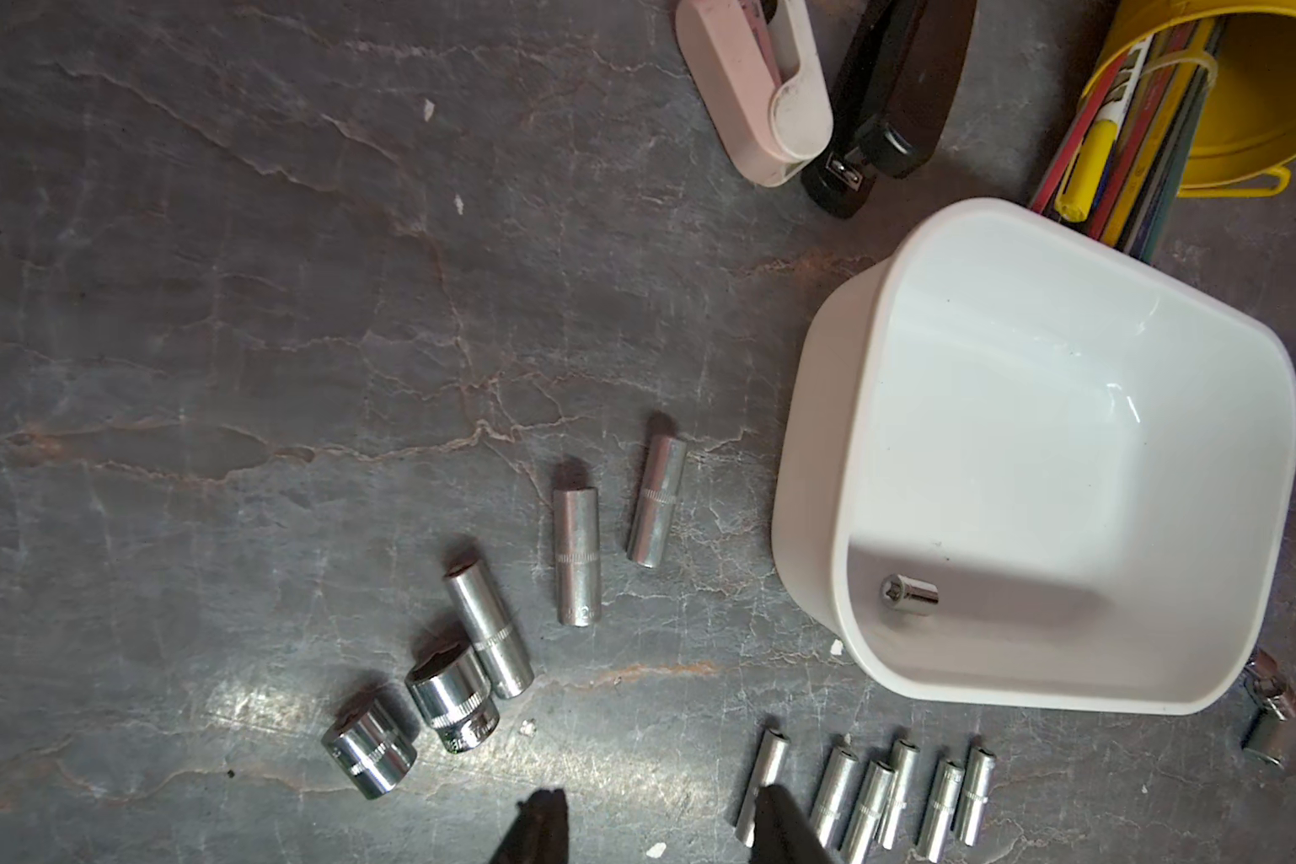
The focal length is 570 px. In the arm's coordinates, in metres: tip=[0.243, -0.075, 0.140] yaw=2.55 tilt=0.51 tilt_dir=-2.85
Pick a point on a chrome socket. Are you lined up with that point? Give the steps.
Chrome socket: pixel (504, 657)
Where the gripper would land: (542, 604)
Error right in the picture ≈ -0.016 m
Error up in the picture ≈ -0.013 m
Picture right, in the arm's axes = (cos(yaw), sin(yaw)) = (cos(2.55), sin(2.55)) = (-0.830, 0.558)
Picture up, in the arm's axes = (-sin(yaw), cos(yaw)) = (-0.558, -0.830)
Move = error right × picture right + error up × picture up = -0.016 × (-0.830, 0.558) + (-0.013) × (-0.558, -0.830) = (0.021, 0.002) m
New position = tip + move = (0.243, -0.075) + (0.021, 0.002) = (0.264, -0.073) m
Length of the move = √(0.021² + 0.002²) = 0.021 m
Lined up (within 0.02 m)? 0.021 ≥ 0.02, so no
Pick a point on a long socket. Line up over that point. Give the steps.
Long socket: pixel (773, 744)
Where the gripper would land: (542, 604)
Error right in the picture ≈ 0.098 m
Error up in the picture ≈ -0.067 m
Picture right, in the arm's axes = (cos(yaw), sin(yaw)) = (cos(2.55), sin(2.55)) = (-0.830, 0.558)
Picture up, in the arm's axes = (-sin(yaw), cos(yaw)) = (-0.558, -0.830)
Move = error right × picture right + error up × picture up = 0.098 × (-0.830, 0.558) + (-0.067) × (-0.558, -0.830) = (-0.044, 0.110) m
New position = tip + move = (0.243, -0.075) + (-0.044, 0.110) = (0.199, 0.035) m
Length of the move = √((-0.044)² + 0.110²) = 0.118 m
Lined up before moving (within 0.02 m)? 0.118 ≥ 0.02, so no
